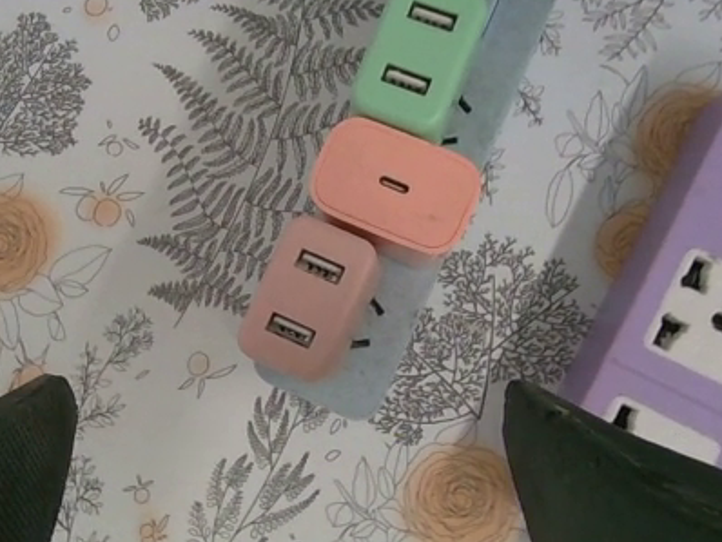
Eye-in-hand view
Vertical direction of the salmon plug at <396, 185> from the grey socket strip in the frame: up
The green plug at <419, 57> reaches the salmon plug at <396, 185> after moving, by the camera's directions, 5 mm to the left, 33 mm down and 5 mm forward.
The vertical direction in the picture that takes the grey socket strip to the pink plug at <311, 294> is up.
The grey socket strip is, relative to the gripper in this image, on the right.
